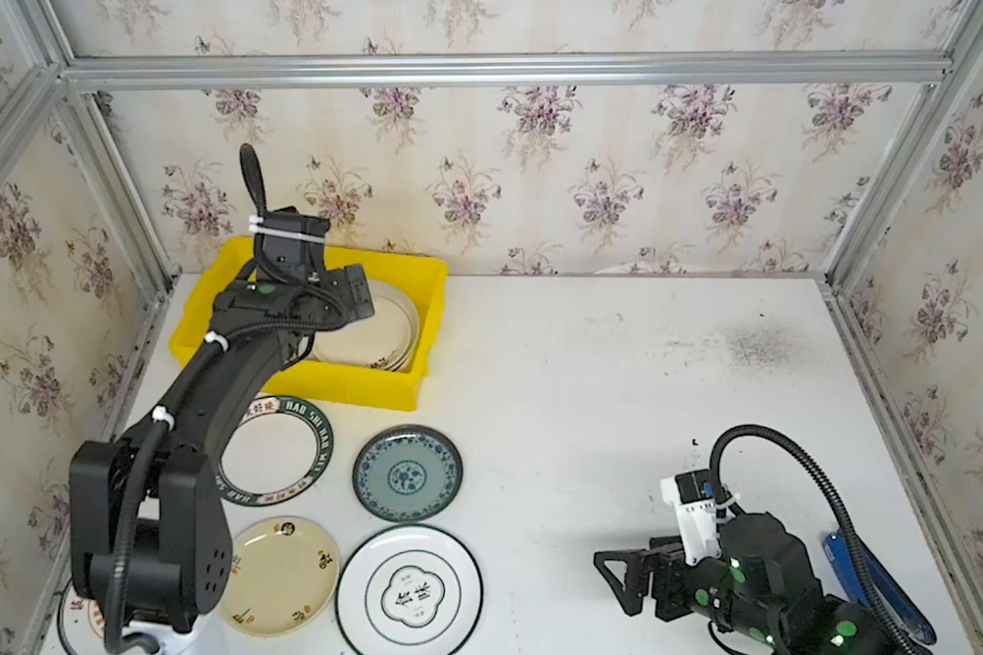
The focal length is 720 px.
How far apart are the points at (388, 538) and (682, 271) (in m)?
0.72
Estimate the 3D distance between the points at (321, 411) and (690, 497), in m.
0.55
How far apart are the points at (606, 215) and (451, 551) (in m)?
0.63
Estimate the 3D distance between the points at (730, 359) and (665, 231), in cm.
25.2
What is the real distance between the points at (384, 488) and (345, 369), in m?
0.20
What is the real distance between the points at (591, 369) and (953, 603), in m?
0.55
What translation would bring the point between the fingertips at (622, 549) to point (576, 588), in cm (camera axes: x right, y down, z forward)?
-4.6, 6.2, 5.2
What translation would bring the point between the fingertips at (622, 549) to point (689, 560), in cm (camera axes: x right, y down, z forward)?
4.9, -1.5, -9.1
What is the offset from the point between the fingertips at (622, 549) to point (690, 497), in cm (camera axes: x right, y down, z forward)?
5.1, -7.8, -9.0
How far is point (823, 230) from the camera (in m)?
1.24
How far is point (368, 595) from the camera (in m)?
0.87
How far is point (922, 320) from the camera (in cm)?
109.1
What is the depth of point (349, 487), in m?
0.97
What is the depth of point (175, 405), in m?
0.54
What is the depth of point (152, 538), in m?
0.51
